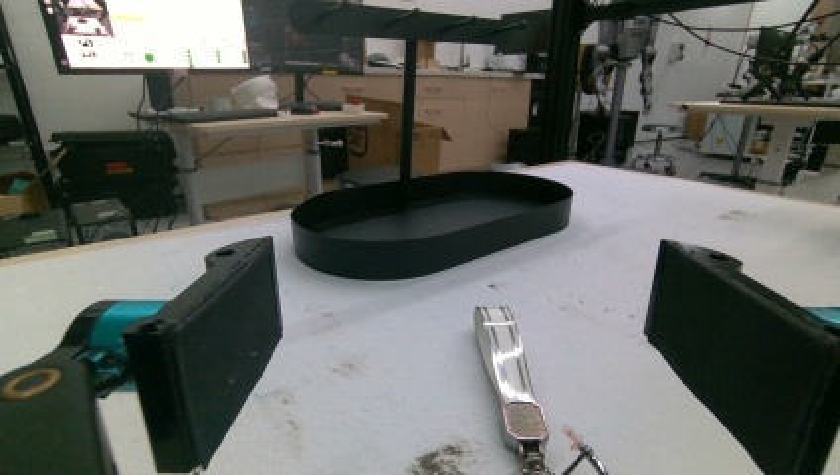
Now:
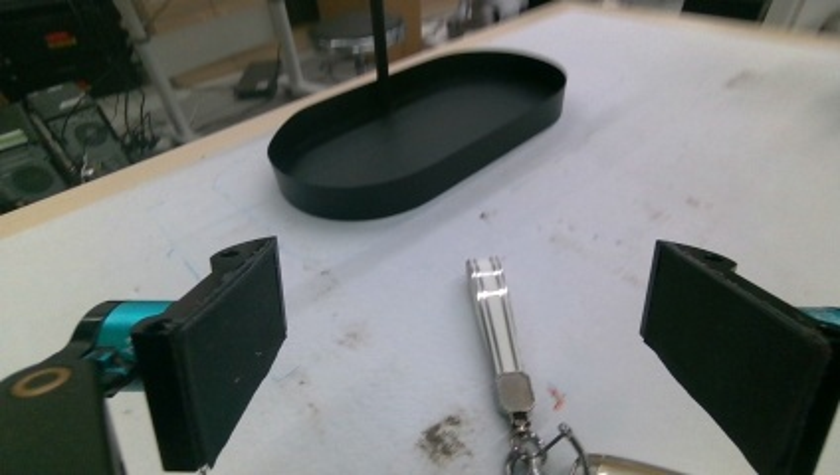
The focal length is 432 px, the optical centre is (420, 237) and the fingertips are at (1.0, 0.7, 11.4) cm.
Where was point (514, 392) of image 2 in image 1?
[523, 420]
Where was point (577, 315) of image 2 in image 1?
[591, 369]
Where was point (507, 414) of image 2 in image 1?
[516, 447]
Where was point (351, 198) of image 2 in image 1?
[364, 254]
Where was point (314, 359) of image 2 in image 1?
[302, 382]
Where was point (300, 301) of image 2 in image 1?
[297, 334]
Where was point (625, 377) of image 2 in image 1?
[648, 425]
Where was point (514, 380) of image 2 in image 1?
[523, 408]
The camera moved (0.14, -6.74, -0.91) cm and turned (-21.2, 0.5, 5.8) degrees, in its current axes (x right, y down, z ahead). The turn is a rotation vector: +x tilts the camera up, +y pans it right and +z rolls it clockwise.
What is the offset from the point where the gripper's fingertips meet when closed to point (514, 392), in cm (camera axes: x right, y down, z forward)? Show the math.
Same point in image 1: (523, 420)
Lens distortion: small
Corrected for the turn = (523, 420) rotated by (21.2, -0.5, -5.8) degrees = (520, 240)
Shift in y = 240 - 392 = -152 px
Pixels from centre = 240 - 237 = 3 px
Depth = (focal length × move down - pixels from centre × move ahead) / shift = (432 × (-6.74) - 3 × (-0.91)) / (-152) = (-2911.68 - (-2.73)) / (-152) = -2908.95 / (-152) = 19.1 cm
Right of the camera = (x - centre x) × depth / focal length = (514 - 420) × 19.1 / 432 = 4.2 cm
Down from the camera = (y - centre y) × depth / focal length = (392 - 237) × 19.1 / 432 = 6.9 cm
Offset = (right, down, depth) - fingertips = (4.2, 6.9, 19.1) - (1.0, 0.7, 11.4) = (3.2, 6.2, 7.7) cm
Between the fingers? no
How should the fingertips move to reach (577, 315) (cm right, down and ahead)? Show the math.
Same point in image 1: (591, 369)
Lens distortion: small
Corrected for the turn = (591, 369) rotated by (21.2, -0.5, -5.8) degrees = (585, 188)
Shift in y = 188 - 315 = -127 px
Pixels from centre = 188 - 237 = -49 px
Depth = (focal length × move down - pixels from centre × move ahead) / shift = (432 × (-6.74) - (-49) × (-0.91)) / (-127) = (-2911.68 - 44.59) / (-127) = -2956.27 / (-127) = 23.3 cm
Right of the camera = (x - centre x) × depth / focal length = (577 - 420) × 23.3 / 432 = 8.5 cm
Down from the camera = (y - centre y) × depth / focal length = (315 - 237) × 23.3 / 432 = 4.2 cm
Offset = (right, down, depth) - fingertips = (8.5, 4.2, 23.3) - (1.0, 0.7, 11.4) = (7.5, 3.5, 11.9) cm
Between the fingers? no
